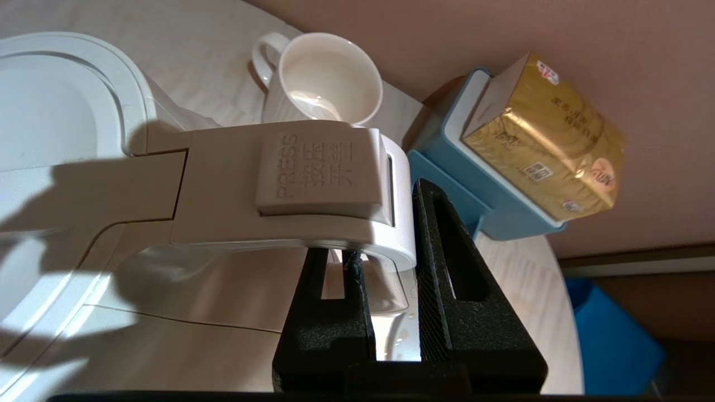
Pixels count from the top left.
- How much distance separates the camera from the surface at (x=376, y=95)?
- The depth of the surface at (x=376, y=95) is 12.4 inches.
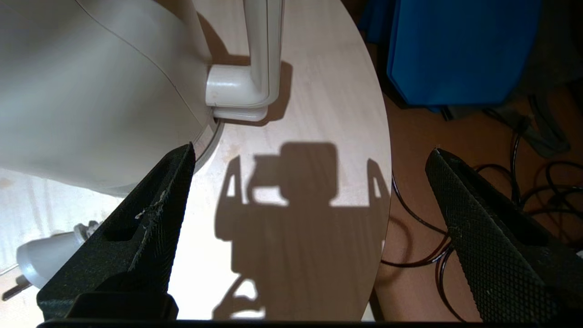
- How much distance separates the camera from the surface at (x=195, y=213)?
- The depth of the surface at (x=195, y=213) is 8.7 inches.
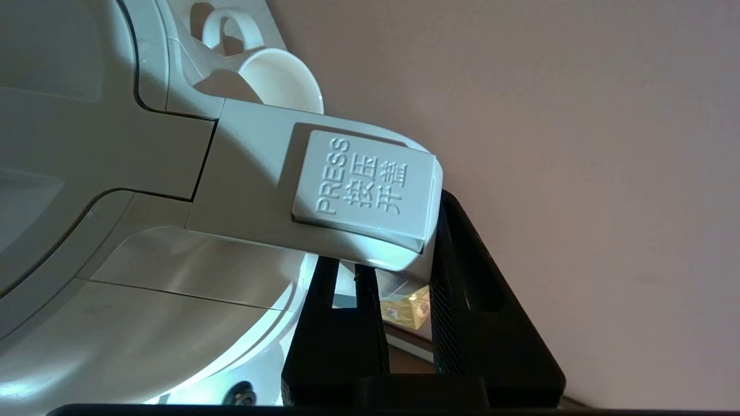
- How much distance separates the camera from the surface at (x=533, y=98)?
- The depth of the surface at (x=533, y=98) is 10.8 inches.
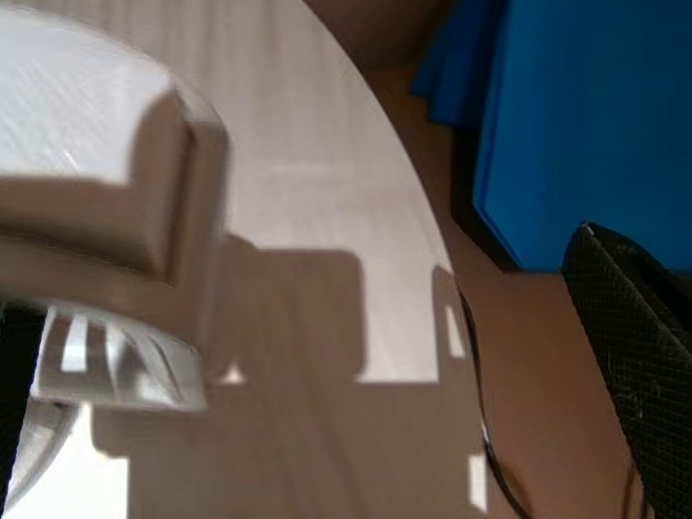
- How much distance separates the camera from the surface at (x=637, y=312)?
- The depth of the surface at (x=637, y=312) is 3.9 inches.
